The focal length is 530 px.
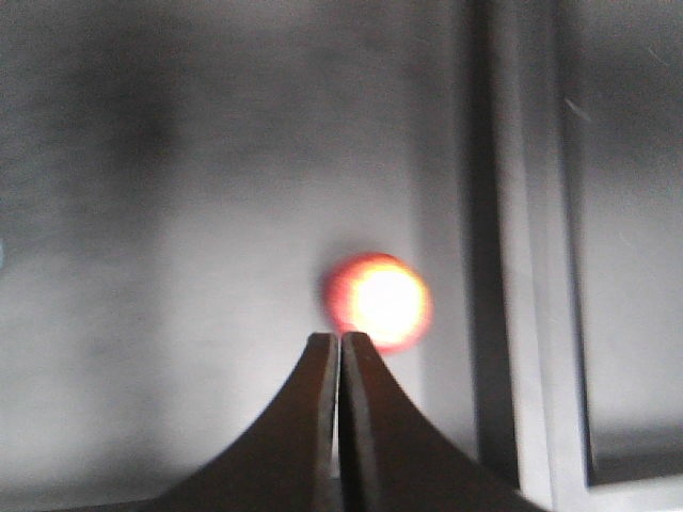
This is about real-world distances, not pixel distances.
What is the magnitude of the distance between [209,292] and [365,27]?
267 mm

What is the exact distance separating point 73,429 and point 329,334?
378 millimetres

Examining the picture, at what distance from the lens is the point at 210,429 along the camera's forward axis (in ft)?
1.380

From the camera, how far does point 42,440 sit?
403 mm

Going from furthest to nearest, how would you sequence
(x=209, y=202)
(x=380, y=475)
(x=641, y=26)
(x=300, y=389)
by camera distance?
(x=641, y=26), (x=209, y=202), (x=300, y=389), (x=380, y=475)

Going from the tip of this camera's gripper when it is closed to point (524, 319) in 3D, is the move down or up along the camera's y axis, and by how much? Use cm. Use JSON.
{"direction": "down", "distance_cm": 3.0}

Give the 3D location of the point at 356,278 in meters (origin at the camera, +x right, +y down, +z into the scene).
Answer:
(0.010, 0.029, 0.376)

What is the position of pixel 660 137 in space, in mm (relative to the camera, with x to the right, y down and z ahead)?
(289, -93, 484)

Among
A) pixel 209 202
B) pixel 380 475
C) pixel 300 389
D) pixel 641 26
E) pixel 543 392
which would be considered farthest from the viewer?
pixel 641 26

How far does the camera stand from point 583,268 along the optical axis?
0.452 m

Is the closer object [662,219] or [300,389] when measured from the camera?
[300,389]

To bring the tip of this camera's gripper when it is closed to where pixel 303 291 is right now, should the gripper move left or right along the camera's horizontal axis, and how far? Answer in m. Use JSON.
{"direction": "left", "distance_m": 0.032}

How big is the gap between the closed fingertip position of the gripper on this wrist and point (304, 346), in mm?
323

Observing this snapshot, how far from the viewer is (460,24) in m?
0.437

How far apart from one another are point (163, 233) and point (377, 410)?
0.377 meters

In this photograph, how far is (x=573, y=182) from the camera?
0.461m

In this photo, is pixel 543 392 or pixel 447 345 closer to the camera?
pixel 543 392

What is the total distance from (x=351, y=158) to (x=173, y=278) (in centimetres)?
17.9

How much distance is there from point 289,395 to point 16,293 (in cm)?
40.2

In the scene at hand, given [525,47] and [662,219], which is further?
[662,219]

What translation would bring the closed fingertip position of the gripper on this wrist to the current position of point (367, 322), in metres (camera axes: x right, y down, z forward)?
(0.018, 0.029, 0.253)

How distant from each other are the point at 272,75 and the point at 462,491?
433mm

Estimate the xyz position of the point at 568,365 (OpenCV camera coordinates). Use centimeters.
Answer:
(17.0, 9.5, 40.1)

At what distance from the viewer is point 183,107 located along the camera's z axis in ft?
1.443

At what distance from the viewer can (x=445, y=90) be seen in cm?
47.1

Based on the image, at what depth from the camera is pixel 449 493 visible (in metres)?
0.061

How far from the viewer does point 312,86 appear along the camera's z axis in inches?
17.97
